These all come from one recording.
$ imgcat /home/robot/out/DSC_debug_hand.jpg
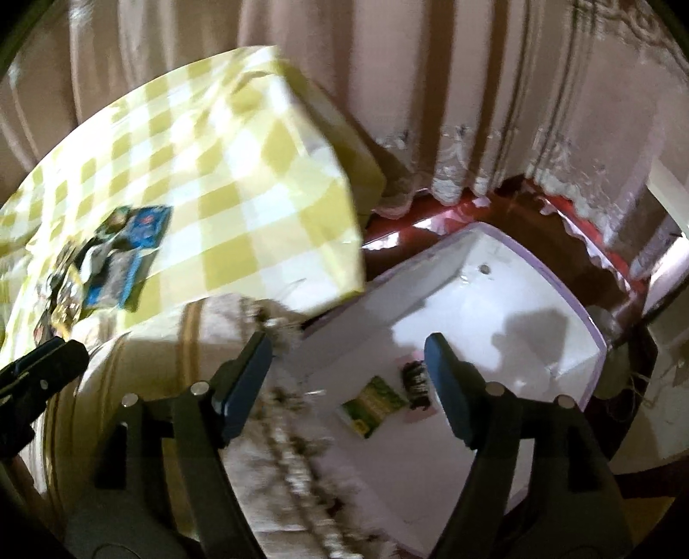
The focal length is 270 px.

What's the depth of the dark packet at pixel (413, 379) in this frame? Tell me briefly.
About 27.1 centimetres from the camera.
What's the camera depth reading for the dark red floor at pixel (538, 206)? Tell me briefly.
I'd estimate 127.0 centimetres.
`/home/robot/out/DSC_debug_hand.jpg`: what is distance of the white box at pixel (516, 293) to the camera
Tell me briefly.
It's 31.9 centimetres away.
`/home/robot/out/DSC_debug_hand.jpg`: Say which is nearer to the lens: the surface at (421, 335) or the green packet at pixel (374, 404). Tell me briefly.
The green packet at pixel (374, 404) is nearer the lens.
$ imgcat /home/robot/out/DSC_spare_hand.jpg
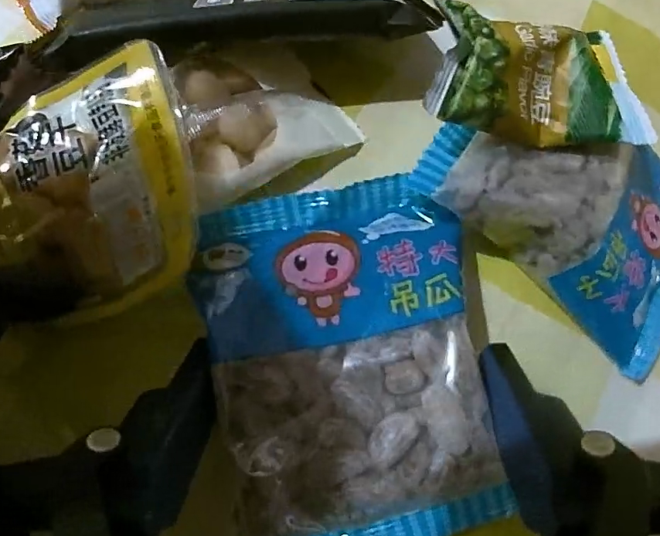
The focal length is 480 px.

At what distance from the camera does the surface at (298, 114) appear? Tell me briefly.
Close to 14.0 centimetres.
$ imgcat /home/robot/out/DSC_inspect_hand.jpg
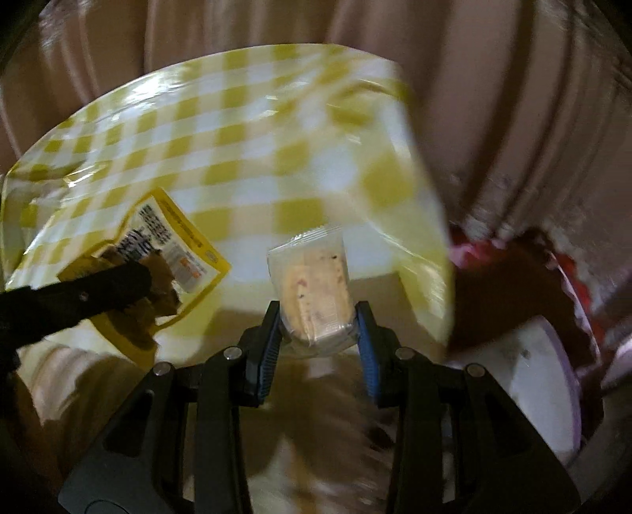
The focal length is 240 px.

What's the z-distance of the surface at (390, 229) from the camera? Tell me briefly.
The camera is 25.3 centimetres from the surface at (390, 229).
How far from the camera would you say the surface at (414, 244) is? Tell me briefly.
Roughly 23.6 centimetres from the viewpoint.
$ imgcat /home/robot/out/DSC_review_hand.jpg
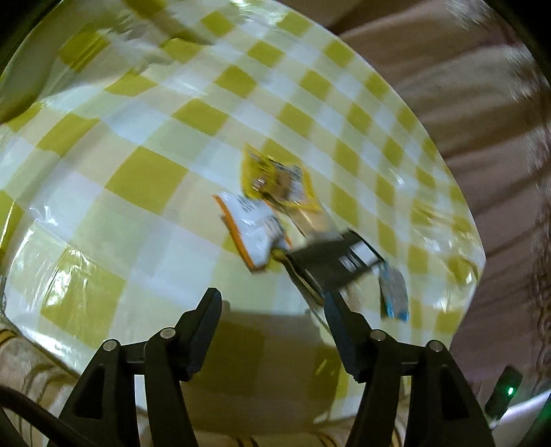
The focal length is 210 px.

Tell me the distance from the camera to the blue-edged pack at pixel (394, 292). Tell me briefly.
Looks like 24.5 centimetres.
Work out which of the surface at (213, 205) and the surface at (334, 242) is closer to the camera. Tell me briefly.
The surface at (213, 205).
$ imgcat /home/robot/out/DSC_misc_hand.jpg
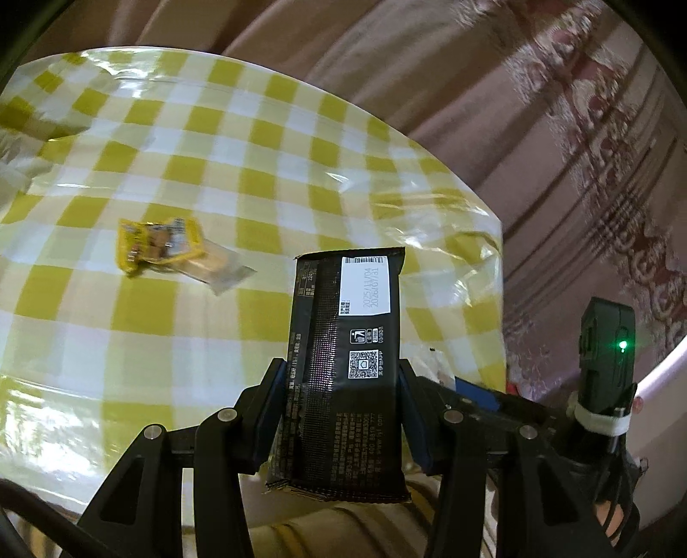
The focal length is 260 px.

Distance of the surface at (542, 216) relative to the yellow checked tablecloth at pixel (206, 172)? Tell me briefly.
Best guess: 106.2 centimetres.
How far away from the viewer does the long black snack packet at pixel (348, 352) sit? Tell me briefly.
The depth is 11.3 centimetres.
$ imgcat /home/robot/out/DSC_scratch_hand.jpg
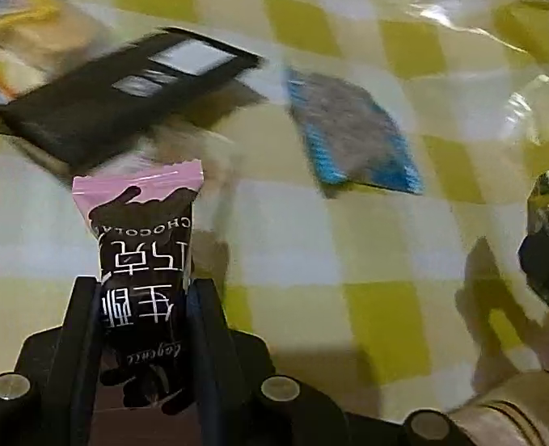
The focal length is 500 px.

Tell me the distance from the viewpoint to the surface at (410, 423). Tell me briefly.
Approximately 7.9 centimetres.
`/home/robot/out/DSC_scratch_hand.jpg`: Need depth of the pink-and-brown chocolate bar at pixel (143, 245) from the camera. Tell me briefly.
Its depth is about 11.9 centimetres.
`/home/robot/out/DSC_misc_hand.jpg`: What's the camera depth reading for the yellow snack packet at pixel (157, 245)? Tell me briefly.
That's 19.6 centimetres.
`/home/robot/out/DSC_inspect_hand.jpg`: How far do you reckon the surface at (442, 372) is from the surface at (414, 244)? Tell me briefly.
18.0 centimetres
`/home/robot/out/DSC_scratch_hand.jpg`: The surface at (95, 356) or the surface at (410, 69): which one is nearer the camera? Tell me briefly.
The surface at (95, 356), I think.
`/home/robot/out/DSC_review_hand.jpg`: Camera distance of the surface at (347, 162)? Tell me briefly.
Maybe 33.8 centimetres.
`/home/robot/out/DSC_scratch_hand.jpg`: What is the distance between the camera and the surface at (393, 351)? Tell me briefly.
Approximately 25.6 centimetres.
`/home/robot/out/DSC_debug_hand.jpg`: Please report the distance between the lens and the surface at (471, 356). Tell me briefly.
That's 31.8 centimetres.
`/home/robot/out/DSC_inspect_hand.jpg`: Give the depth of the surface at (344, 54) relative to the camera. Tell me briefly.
Looks like 30.7 centimetres.
